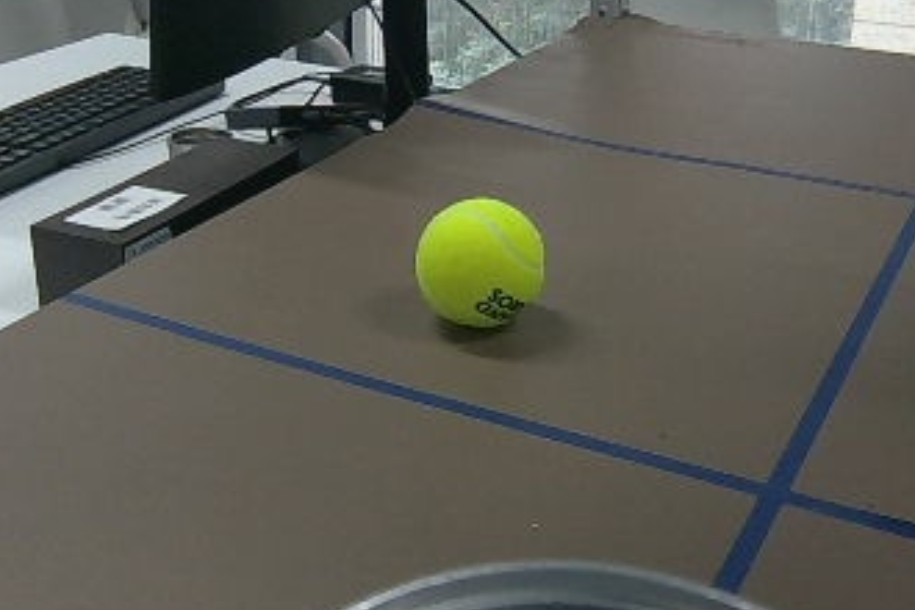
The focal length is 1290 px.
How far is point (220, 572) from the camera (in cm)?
49.3
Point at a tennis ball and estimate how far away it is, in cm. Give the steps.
Position in the image: (483, 253)
Endpoints: (479, 198), (479, 325)
Size in the image = 325 - 198 = 127 px
True size ≈ 6.7 cm
Depth = focal length * true size / size in the image = 1290 * 6.7 / 127 = 68.1 cm
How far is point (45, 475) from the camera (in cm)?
55.1
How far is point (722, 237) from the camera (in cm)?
80.6
